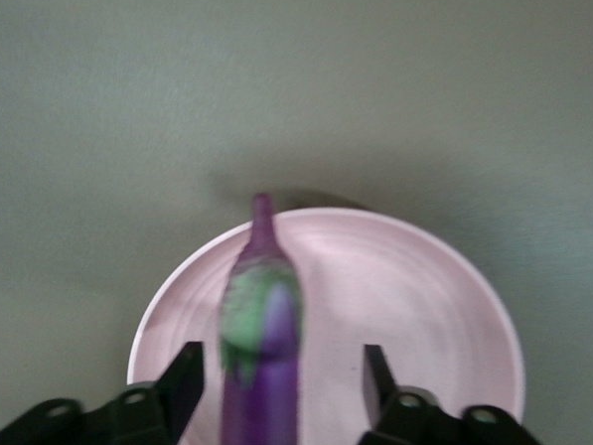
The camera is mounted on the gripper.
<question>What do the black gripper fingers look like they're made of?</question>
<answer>Plastic, with metal screws</answer>
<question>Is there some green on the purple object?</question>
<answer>Yes, near its top</answer>
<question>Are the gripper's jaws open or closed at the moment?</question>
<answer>Open</answer>
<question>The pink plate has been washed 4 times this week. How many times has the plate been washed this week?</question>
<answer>The plate has been washed 4 times this week.</answer>
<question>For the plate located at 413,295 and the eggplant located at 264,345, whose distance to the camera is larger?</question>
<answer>the plate</answer>
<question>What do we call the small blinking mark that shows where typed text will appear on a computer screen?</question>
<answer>The cursor</answer>
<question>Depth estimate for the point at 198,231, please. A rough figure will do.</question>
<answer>approximately 21 cm</answer>
